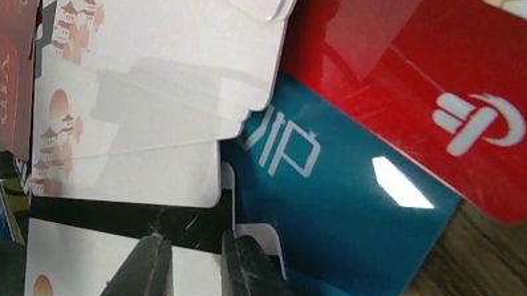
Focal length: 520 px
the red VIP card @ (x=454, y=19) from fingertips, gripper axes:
Right by 0.033 m, up by 0.051 m and back by 0.008 m
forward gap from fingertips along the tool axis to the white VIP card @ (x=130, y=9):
0.047 m
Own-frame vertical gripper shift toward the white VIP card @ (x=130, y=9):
Up
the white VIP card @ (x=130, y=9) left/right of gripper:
Left
